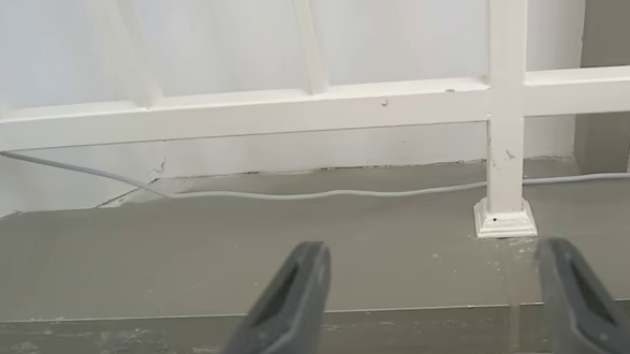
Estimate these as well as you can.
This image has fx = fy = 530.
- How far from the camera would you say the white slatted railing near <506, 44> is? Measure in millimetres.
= 513
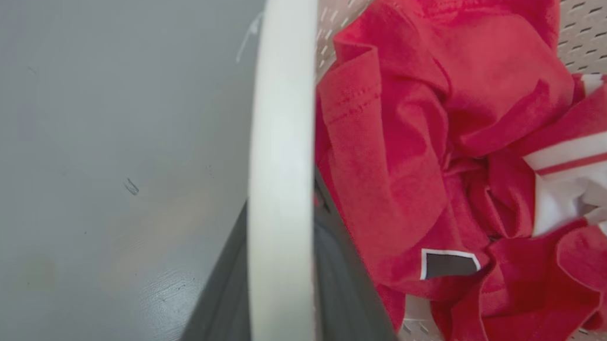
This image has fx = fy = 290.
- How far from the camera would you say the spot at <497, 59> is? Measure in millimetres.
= 131
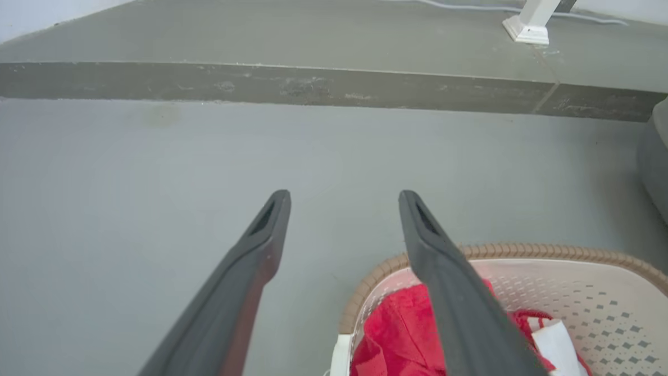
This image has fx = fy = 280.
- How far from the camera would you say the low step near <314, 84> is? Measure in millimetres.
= 449
